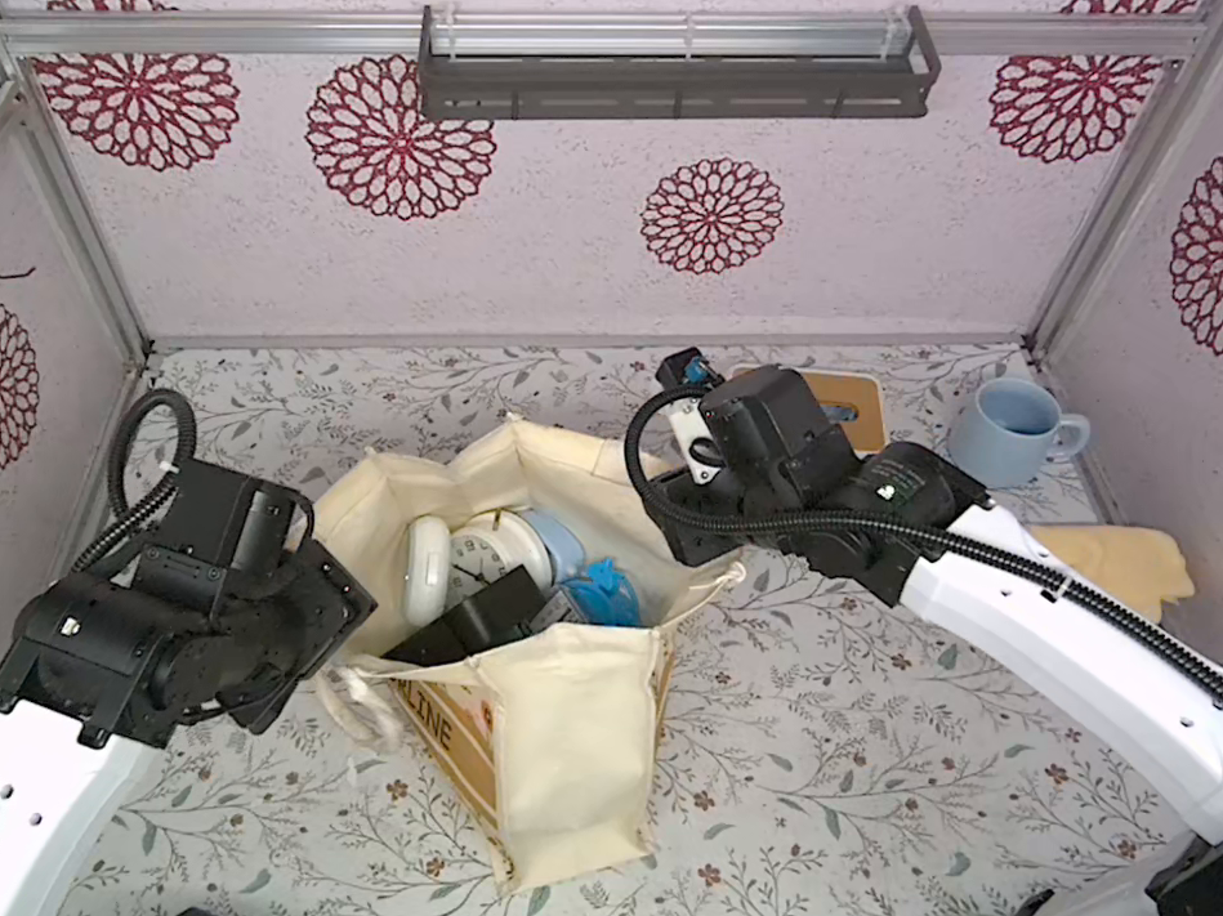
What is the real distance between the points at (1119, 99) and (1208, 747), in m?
0.837
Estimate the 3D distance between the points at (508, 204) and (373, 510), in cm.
48.9
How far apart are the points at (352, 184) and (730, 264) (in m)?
0.468
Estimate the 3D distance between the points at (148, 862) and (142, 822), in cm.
3.7
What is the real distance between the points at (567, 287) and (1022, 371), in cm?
58.5
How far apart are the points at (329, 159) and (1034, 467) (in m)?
0.871
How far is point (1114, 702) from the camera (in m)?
0.462
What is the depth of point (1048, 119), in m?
1.042
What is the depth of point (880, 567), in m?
0.531
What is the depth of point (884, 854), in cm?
84.1
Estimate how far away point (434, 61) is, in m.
0.936
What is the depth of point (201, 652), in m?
0.473
